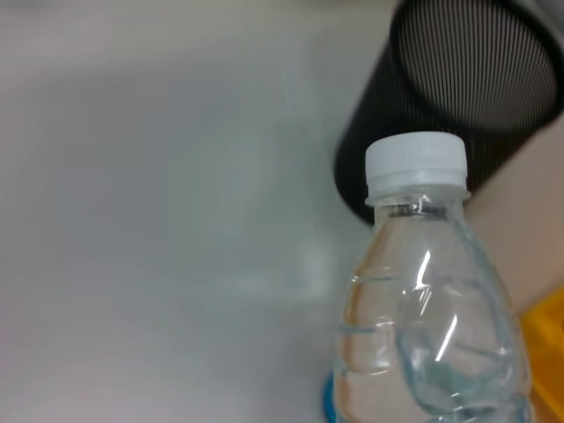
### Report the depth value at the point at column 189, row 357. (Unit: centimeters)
25.6 cm, roughly.

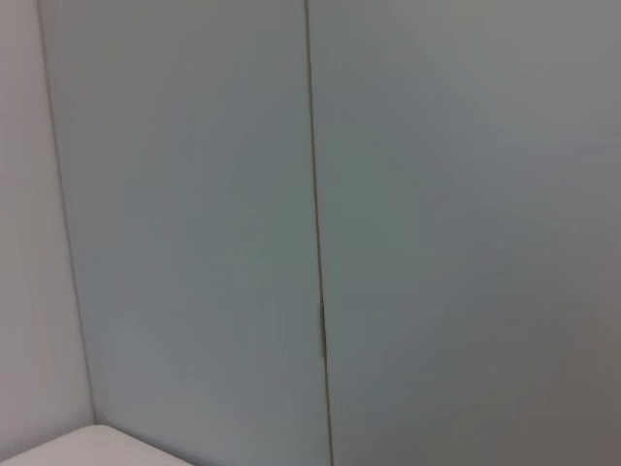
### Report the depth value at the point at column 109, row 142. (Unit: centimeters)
66.6 cm, roughly.

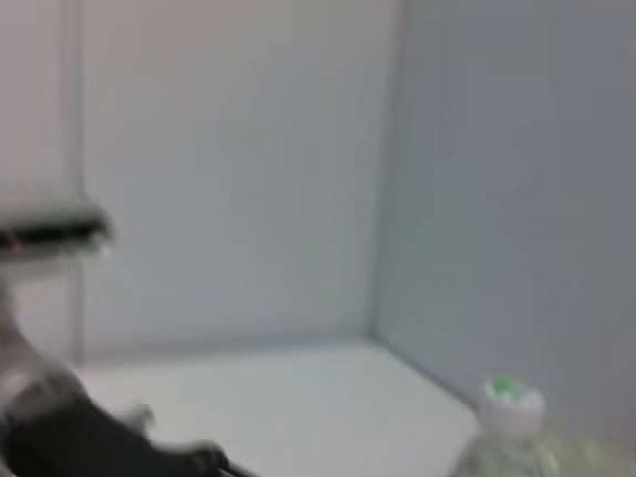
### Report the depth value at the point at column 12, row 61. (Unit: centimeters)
64.2 cm, roughly.

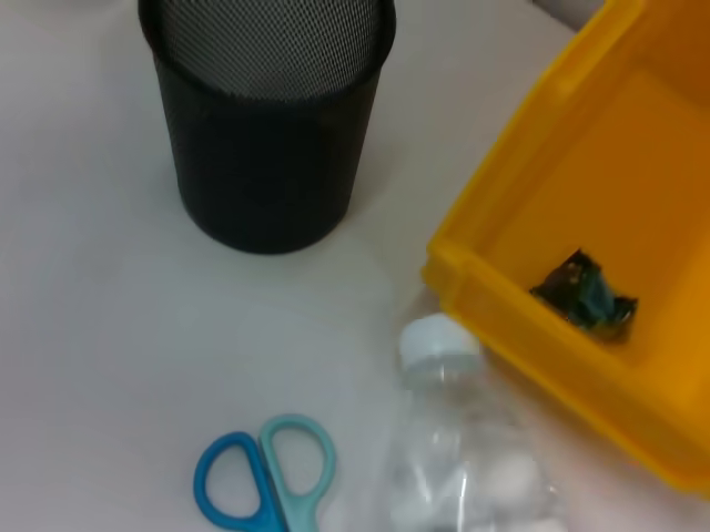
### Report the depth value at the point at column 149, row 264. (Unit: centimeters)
28.5 cm, roughly.

